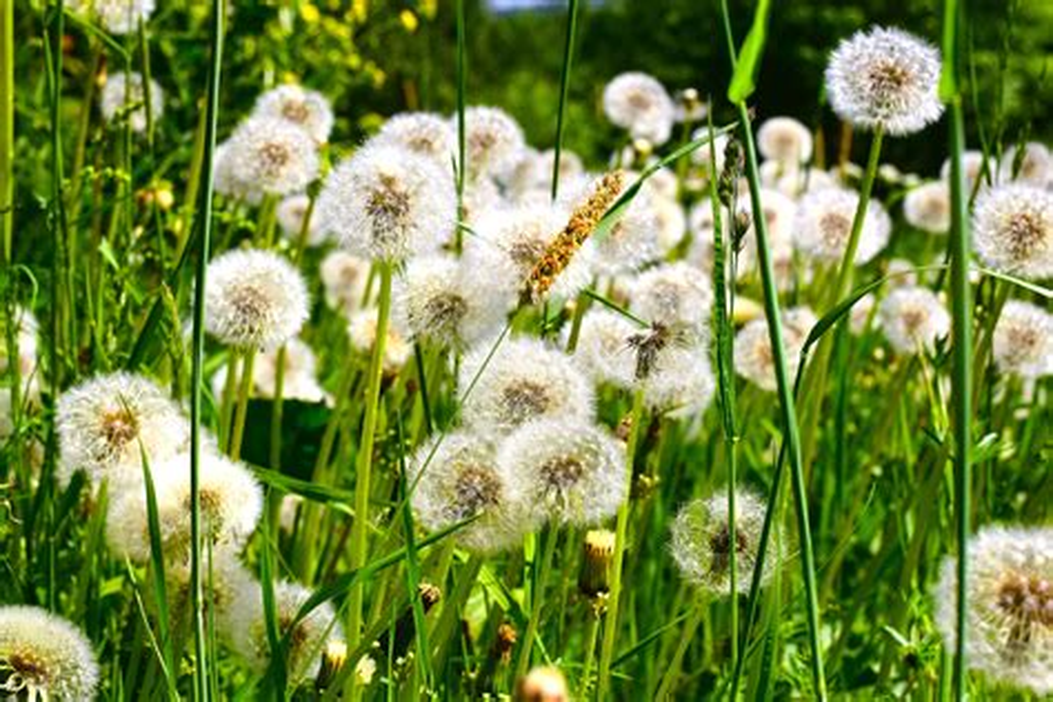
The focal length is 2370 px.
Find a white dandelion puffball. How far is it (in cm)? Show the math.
Location: (176, 509)
Edges: (107, 529), (261, 489)
Apparent size = √((261 - 107)² + (529 - 489)²) = 159 px
Real size ≈ 4.8 cm
Distance from the camera = focal length × real size / apparent size = 2370 × 4.8 / 159 = 71.5 cm
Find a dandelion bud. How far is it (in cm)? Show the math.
Location: (596, 563)
Edges: (592, 596), (603, 529)
Apparent size = √((603 - 592)² + (596 - 529)²) = 68 px
Real size ≈ 2.1 cm
Distance from the camera = focal length × real size / apparent size = 2370 × 2.1 / 68 = 73.2 cm
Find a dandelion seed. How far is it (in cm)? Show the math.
Location: (387, 203)
Edges: (318, 198), (456, 209)
Apparent size = √((456 - 318)² + (209 - 198)²) = 138 px
Real size ≈ 4.3 cm
Distance from the camera = focal length × real size / apparent size = 2370 × 4.3 / 138 = 73.8 cm
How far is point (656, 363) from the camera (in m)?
0.69
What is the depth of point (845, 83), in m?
0.82
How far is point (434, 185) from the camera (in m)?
0.75
